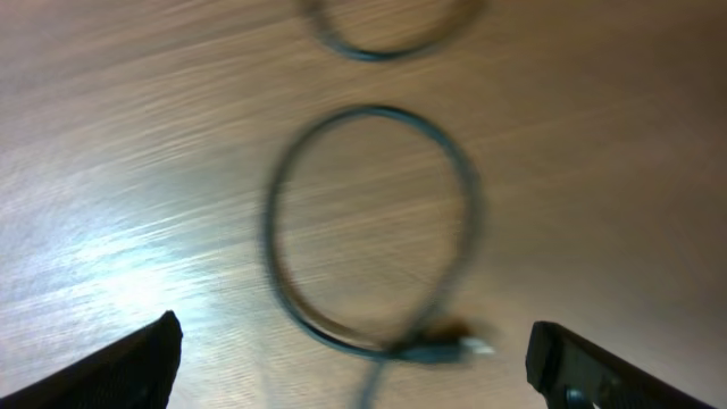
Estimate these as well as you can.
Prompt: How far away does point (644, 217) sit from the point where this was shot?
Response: about 18.4 centimetres

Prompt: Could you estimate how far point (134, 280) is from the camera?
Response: about 21.0 centimetres

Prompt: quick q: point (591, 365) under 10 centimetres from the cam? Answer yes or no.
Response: yes

